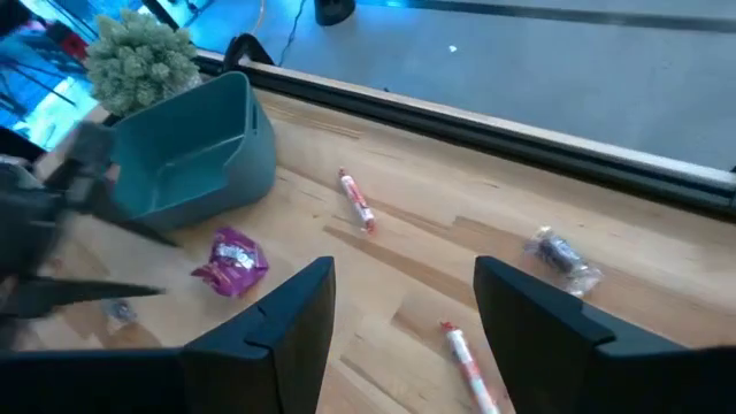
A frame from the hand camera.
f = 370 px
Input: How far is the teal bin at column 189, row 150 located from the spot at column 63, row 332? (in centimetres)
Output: Around 25.7 centimetres, point to point.
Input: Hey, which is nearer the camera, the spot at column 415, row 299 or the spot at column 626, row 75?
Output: The spot at column 415, row 299 is closest.
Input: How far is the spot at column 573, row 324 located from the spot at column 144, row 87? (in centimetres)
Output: 54.2 centimetres
